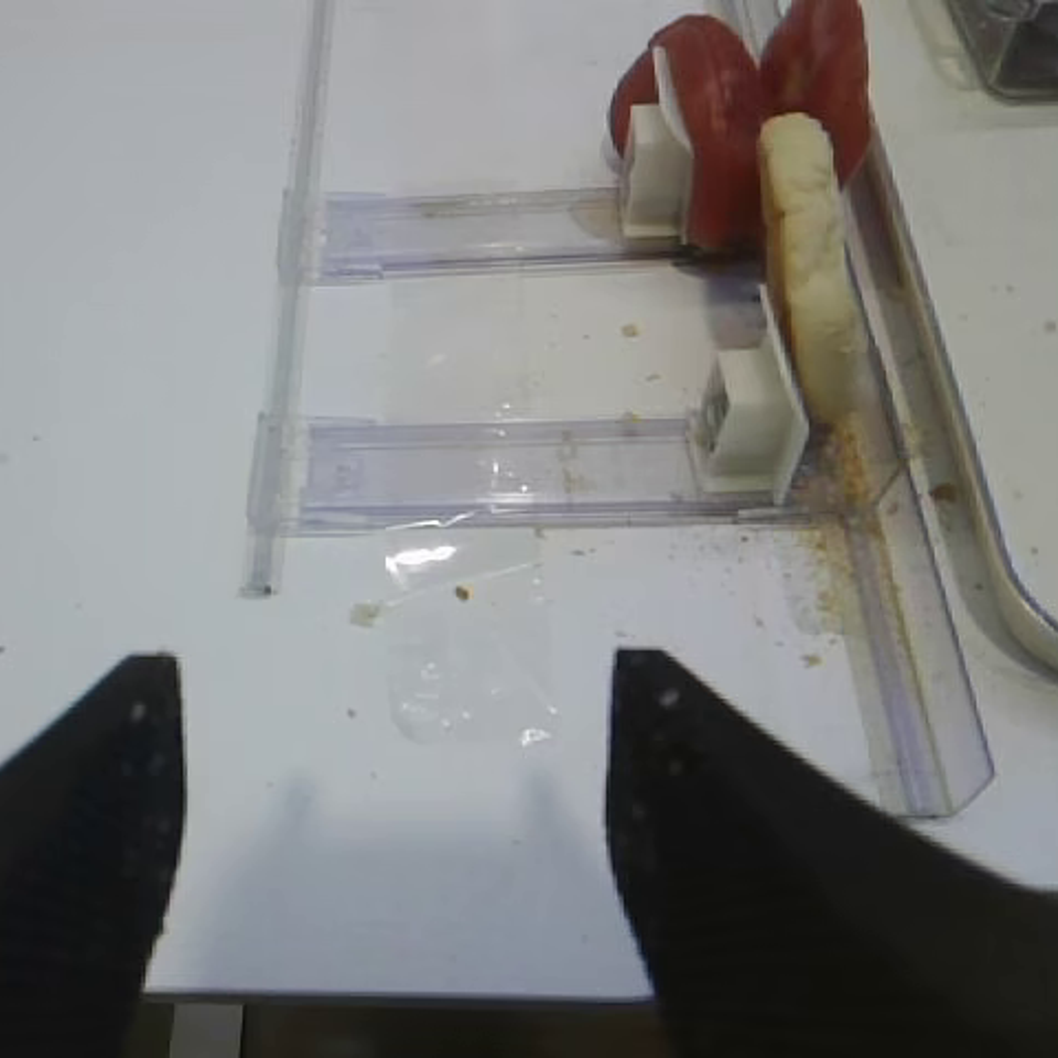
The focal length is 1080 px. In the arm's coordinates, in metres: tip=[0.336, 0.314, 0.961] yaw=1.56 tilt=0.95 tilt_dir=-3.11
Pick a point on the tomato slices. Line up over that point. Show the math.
Tomato slices: pixel (739, 87)
Where the gripper would land: (425, 963)
Gap right in the image ≈ 0.103 m
Gap up in the image ≈ 0.238 m
Image right, in the arm's axes = (cos(yaw), sin(yaw)) = (cos(1.56), sin(1.56)) = (0.011, 1.000)
Image up, in the arm's axes = (-sin(yaw), cos(yaw)) = (-1.000, 0.011)
Move = gap right · image right + gap up · image up = 0.103 · (0.011, 1.000) + 0.238 · (-1.000, 0.011) = (-0.237, 0.106) m
Target = tip + move = (0.336, 0.314) + (-0.237, 0.106) = (0.099, 0.420) m
Length of the move = √((-0.237)² + 0.106²) = 0.260 m
Lined up already (within 0.02 m)? 0.260 ≥ 0.02, so no
